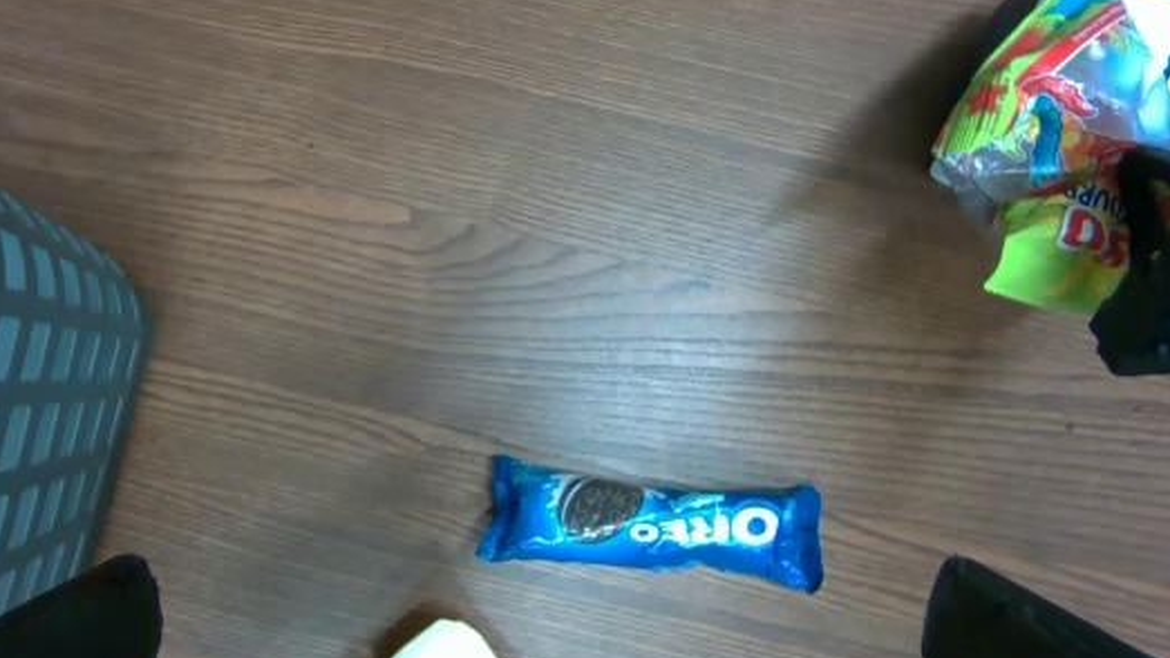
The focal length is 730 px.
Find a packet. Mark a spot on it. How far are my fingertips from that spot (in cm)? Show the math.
Where the fingertips would meet: pixel (524, 599), depth ≈ 9.5 cm
Packet: pixel (569, 518), depth ≈ 39.5 cm
Forward = object depth − fingertip depth = 39.5 − 9.5 = 30.0 cm
Right of the fingertips ≈ 2.1 cm
Down from the fingertips ≈ 6.2 cm
Straight-line distance = √(forward² + right² + down²) = √(30.0² + 2.1² + 6.2²) = 30.7 cm
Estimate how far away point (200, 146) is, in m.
0.436
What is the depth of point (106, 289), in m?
0.342
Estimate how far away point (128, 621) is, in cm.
8.8
